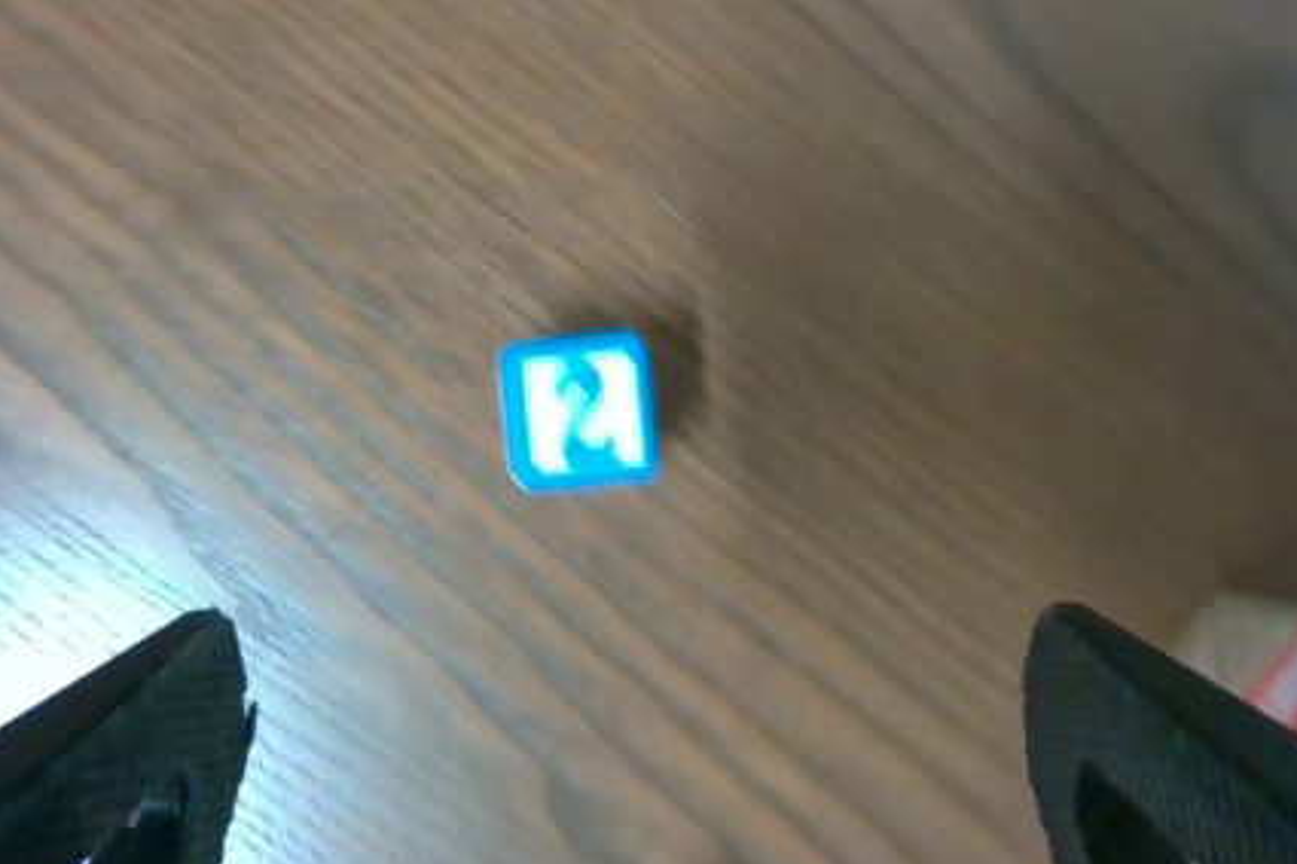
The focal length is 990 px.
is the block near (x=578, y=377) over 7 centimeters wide No.
